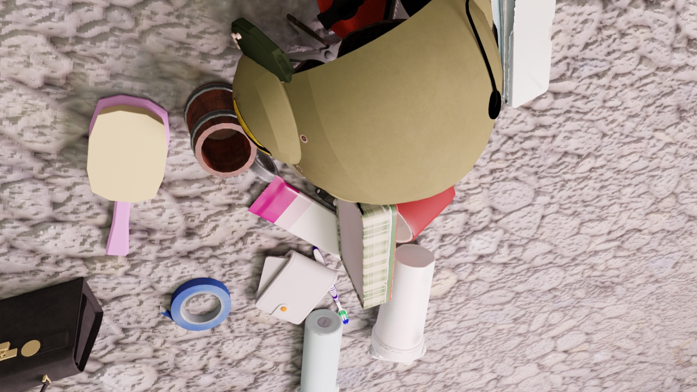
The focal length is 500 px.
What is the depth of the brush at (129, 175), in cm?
62.4
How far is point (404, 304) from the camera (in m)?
0.815
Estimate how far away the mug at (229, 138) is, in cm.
59.6
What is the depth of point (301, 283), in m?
0.769
